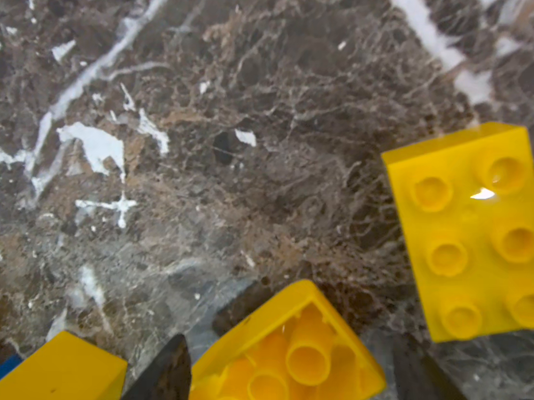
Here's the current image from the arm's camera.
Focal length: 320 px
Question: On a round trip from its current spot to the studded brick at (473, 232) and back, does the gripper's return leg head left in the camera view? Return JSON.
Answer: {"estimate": "yes"}

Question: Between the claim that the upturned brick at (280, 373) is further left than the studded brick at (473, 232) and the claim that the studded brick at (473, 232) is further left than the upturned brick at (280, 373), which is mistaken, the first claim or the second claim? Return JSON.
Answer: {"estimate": "the second claim"}

